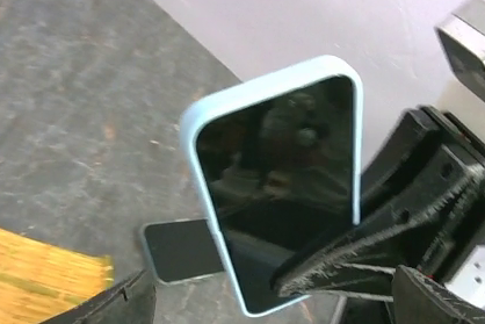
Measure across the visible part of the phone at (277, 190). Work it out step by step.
Physical size ≈ 7.5 cm
Edges: (207, 215), (359, 162)
Size in pixels = √((359 − 207)² + (215 − 162)²) = 161 px
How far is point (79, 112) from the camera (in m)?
0.528
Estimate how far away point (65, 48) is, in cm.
55.9
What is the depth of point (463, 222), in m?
0.246
